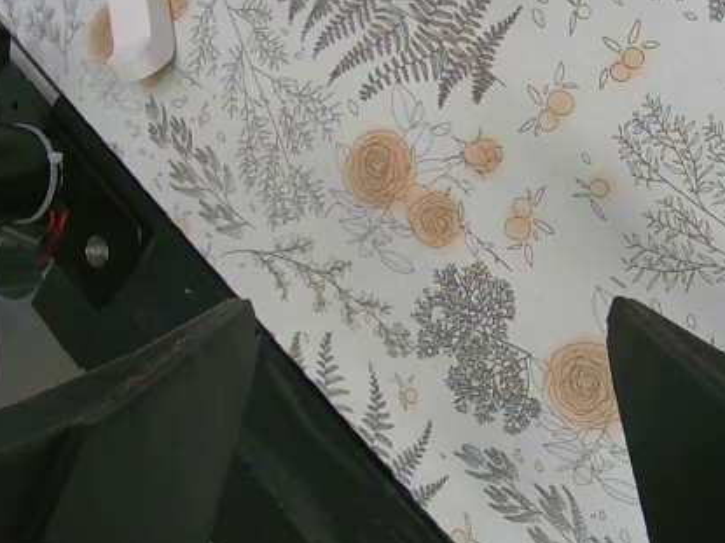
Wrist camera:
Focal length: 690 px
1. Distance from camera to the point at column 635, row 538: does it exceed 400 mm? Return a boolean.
false
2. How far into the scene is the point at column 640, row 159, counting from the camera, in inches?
Maybe 11.2 in.
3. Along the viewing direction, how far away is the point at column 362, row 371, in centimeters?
It's about 36.6 cm away.
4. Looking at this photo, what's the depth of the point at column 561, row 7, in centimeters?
29.7 cm, roughly.
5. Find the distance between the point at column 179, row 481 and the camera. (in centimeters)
11.0 cm or so.
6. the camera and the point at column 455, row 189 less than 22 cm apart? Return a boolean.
false
